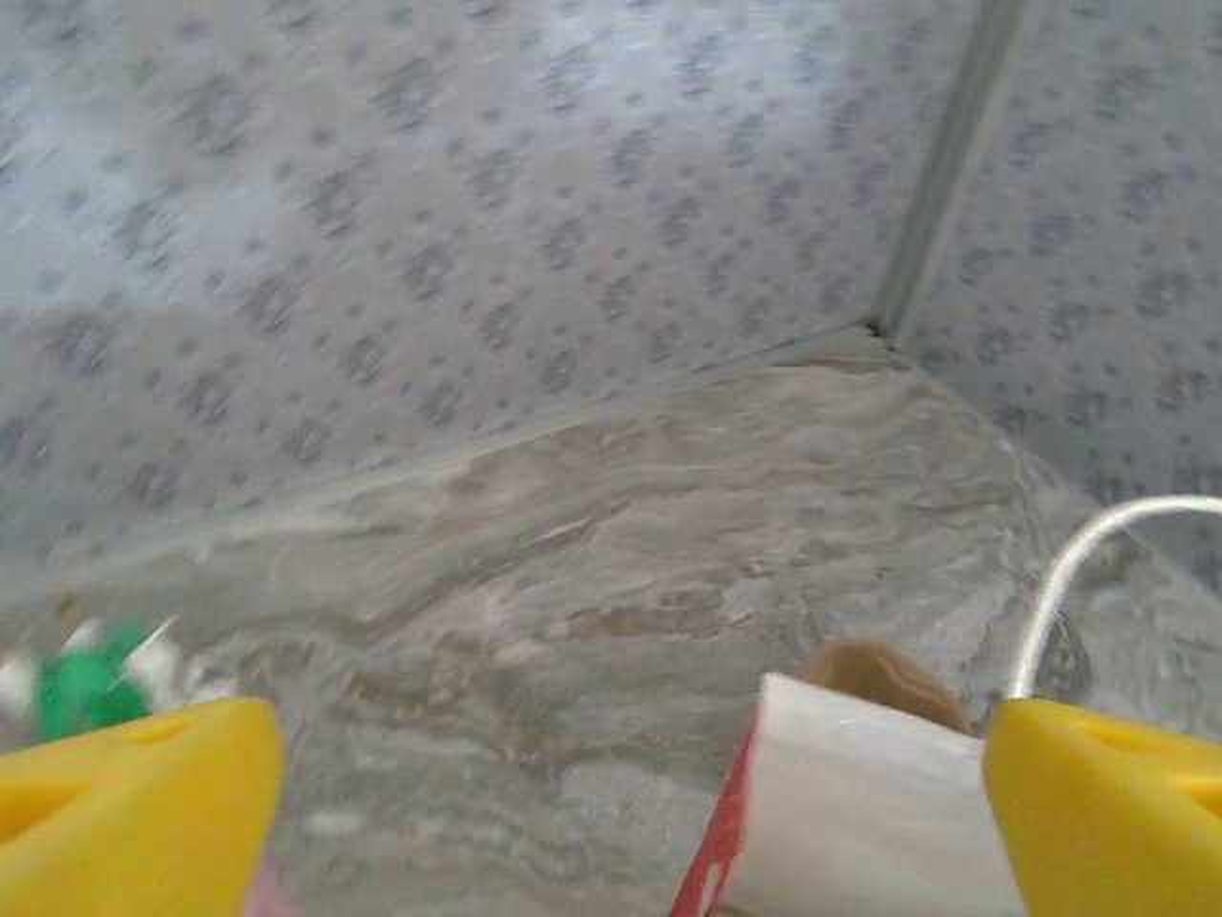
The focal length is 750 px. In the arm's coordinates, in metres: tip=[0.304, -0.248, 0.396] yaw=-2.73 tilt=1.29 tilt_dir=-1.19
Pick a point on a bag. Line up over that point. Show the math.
Bag: pixel (850, 812)
Spot straight below the gripper: below the image
Gap right in the image ~ 0.094 m
Gap up in the image ~ 0.070 m
Image right, in the arm's axes = (cos(yaw), sin(yaw)) = (cos(-2.73), sin(-2.73)) = (-0.916, -0.400)
Image up, in the arm's axes = (-sin(yaw), cos(yaw)) = (0.400, -0.916)
Move = gap right * image right + gap up * image up = 0.094 * (-0.916, -0.400) + 0.070 * (0.400, -0.916) = (-0.058, -0.102) m
Target = tip + move = (0.304, -0.248) + (-0.058, -0.102) = (0.246, -0.350) m
Length of the move = sqrt((-0.058)**2 + (-0.102)**2) = 0.117 m
Lined up before the move (within 0.02 m)? 0.117 >= 0.02, so no
